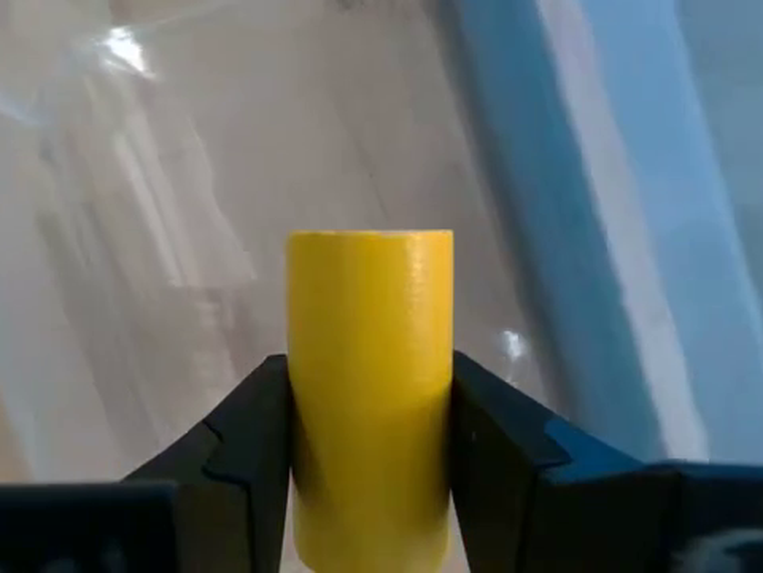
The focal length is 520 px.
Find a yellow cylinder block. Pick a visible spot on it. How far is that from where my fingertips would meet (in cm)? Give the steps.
Where the fingertips would meet: at (362, 376), depth ≈ 10.9 cm
Yellow cylinder block: at (371, 390), depth ≈ 8.4 cm
Ahead = object depth - fingertip depth = 8.4 - 10.9 = -2.5 cm
Right of the fingertips ≈ -0.1 cm
Down from the fingertips ≈ -0.2 cm
Distance = √(ahead² + right² + down²) = √((-2.5)² + (-0.1)² + (-0.2)²) = 2.5 cm
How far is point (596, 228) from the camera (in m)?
0.16
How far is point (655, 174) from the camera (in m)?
0.16
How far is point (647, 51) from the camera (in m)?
0.16
